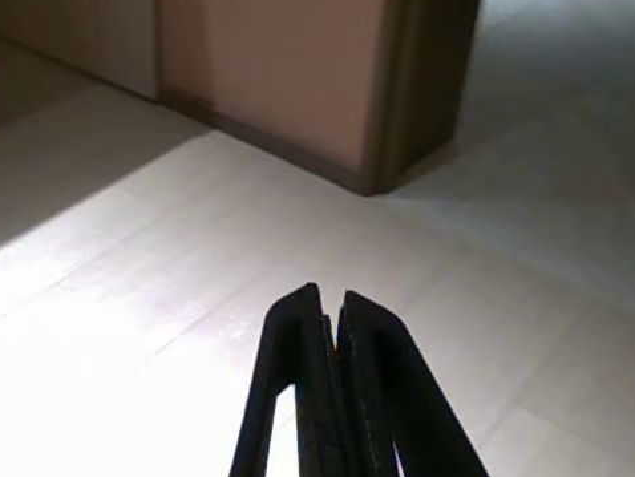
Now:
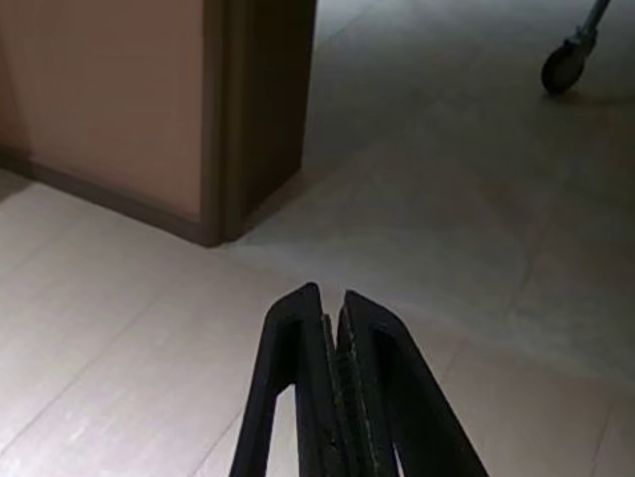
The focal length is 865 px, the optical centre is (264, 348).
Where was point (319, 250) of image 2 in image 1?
[464, 208]
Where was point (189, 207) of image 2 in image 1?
[351, 161]
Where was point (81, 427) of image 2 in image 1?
[243, 327]
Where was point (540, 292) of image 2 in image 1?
out of view
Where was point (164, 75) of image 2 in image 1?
[343, 35]
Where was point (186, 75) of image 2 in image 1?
[363, 35]
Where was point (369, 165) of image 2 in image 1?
[518, 141]
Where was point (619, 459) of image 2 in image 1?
out of view
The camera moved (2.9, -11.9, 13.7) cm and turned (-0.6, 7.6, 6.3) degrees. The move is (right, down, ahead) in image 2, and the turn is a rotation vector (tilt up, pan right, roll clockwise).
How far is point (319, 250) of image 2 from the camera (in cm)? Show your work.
In image 1: (464, 208)
Lens distortion: small
Corrected for the turn = (464, 208) rotated by (0.6, -7.6, -6.3) degrees = (330, 187)
Parallax in y = 187 - 250 = -63 px
Pixels from centre = 187 - 348 = -161 px
Depth = (focal length * move down - pixels from centre * move ahead) / parallax = (865 * (-11.9) - (-161) * 13.7) / (-63) = (-10293.5 - (-2205.7)) / (-63) = -8087.8 / (-63) = 128.4 cm
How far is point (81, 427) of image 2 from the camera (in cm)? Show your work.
In image 1: (243, 327)
Lens distortion: small
Corrected for the turn = (243, 327) rotated by (0.6, -7.6, -6.3) degrees = (125, 326)
Parallax in y = 326 - 427 = -101 px
Pixels from centre = 326 - 348 = -22 px
Depth = (focal length * move down - pixels from centre * move ahead) / parallax = (865 * (-11.9) - (-22) * 13.7) / (-101) = (-10293.5 - (-301.4)) / (-101) = -9992.1 / (-101) = 98.9 cm
